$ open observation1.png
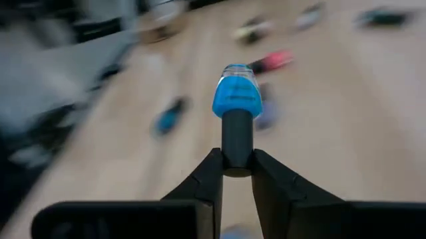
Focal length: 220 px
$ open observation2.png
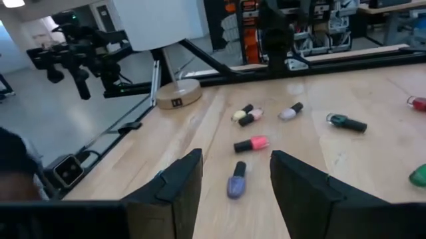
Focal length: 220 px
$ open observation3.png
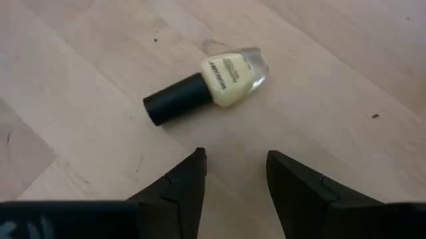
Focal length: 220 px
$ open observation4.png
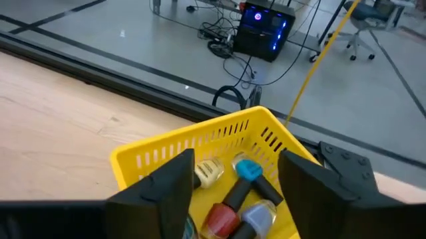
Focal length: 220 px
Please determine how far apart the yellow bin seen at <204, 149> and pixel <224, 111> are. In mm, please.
roughly 78 millimeters

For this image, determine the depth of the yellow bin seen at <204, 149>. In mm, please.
About 207 millimeters.

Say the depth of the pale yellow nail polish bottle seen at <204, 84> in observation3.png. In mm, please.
It's about 106 millimeters away.

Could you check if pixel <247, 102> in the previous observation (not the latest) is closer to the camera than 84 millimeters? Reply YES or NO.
NO

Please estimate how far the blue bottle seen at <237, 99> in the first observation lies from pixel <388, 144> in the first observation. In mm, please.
About 159 millimeters, straight-line.

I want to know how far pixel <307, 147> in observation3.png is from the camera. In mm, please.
Maybe 109 millimeters.

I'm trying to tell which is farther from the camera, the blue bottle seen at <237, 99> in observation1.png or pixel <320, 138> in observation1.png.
Pixel <320, 138> in observation1.png, I'd say.

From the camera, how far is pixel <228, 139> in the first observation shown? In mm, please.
Maybe 103 millimeters.

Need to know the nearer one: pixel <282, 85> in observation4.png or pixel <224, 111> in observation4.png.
Pretty sure it's pixel <224, 111> in observation4.png.

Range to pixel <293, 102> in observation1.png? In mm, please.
Somewhere near 248 millimeters.

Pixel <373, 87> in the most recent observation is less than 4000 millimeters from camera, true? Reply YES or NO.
YES

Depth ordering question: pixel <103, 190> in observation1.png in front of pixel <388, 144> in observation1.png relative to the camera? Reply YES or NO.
NO

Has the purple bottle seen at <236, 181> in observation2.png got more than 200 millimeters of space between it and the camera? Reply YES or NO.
YES

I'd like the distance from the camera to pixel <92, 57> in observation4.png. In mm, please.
1705 millimeters or so.

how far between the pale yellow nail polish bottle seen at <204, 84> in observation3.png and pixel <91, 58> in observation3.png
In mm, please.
About 68 millimeters apart.

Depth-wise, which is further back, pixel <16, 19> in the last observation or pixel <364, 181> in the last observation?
I'd go with pixel <16, 19> in the last observation.

